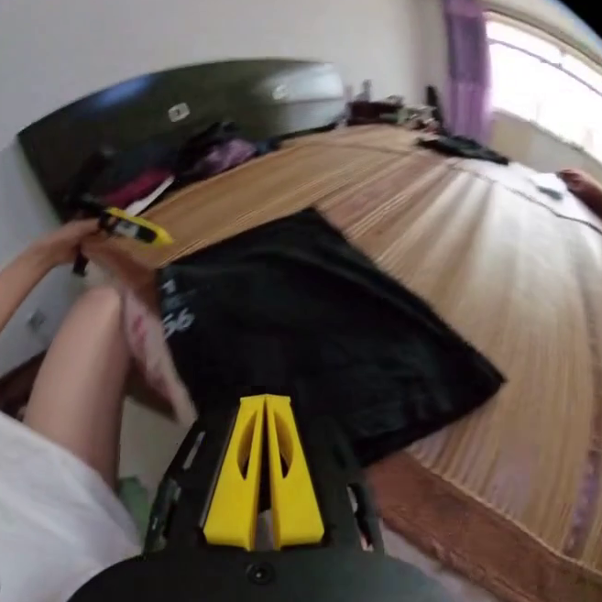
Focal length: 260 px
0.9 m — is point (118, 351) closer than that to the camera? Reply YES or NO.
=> YES
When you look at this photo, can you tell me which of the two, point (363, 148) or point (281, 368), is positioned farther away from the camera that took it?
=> point (363, 148)
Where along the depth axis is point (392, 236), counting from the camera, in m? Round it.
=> 0.50
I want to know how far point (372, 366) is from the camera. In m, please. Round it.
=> 0.28
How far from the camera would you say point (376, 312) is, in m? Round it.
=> 0.34
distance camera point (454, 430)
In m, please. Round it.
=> 0.23
